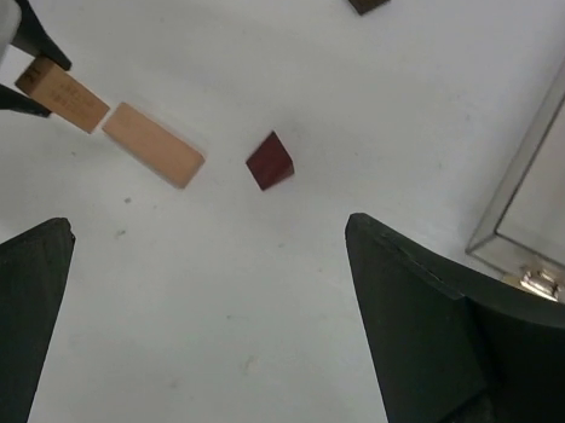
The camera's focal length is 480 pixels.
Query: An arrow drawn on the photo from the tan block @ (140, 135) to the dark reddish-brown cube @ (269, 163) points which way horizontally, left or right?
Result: Right
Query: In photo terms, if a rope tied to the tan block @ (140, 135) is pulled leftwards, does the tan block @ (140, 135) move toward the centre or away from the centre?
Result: Away from the centre
